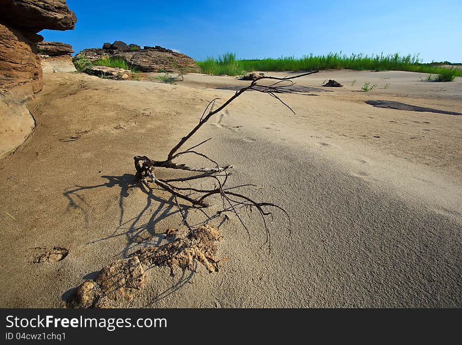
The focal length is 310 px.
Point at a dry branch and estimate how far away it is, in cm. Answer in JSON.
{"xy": [217, 170], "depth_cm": 160.2}
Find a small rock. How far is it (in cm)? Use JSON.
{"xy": [122, 279], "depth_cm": 109.5}
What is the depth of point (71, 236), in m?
1.298
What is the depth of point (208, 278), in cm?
113.2
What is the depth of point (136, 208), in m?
1.461
